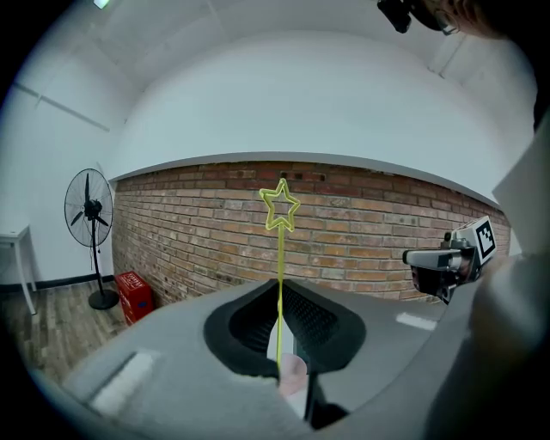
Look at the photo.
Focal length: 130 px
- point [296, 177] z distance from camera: 24.7 in
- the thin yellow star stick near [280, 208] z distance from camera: 24.9 in
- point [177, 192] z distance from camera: 30.3 in
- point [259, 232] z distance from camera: 25.4 in
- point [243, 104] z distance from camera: 21.8 in
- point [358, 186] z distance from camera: 22.5 in
